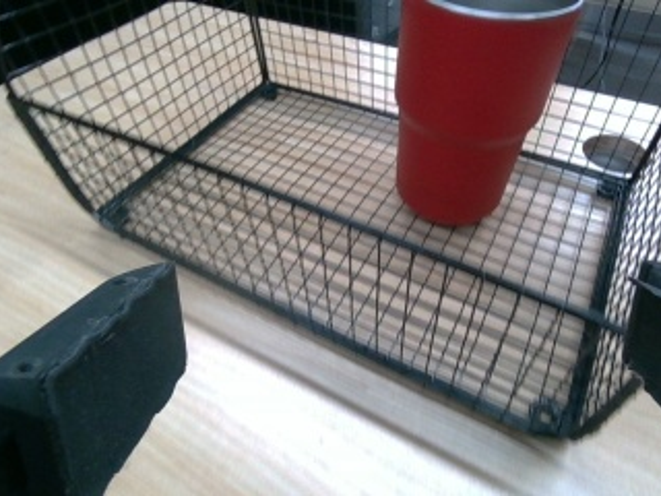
how far away is the cup located at (482, 102) from the camera in this shot
=> Approximately 0.208 meters
does the spot at pixel (168, 463) sit closer to the lens than the spot at pixel (189, 25) does
Reply YES or NO.
=> YES
Based on this photo, what's the distance between the spot at pixel (244, 439) and the cup located at (482, 102)?
=> Approximately 0.197 meters
Check which of the spot at pixel (416, 153) and the spot at pixel (244, 439) is farther from the camera.
=> The spot at pixel (416, 153)
what is distance of the spot at pixel (358, 162) to the camera
=> Approximately 0.346 meters
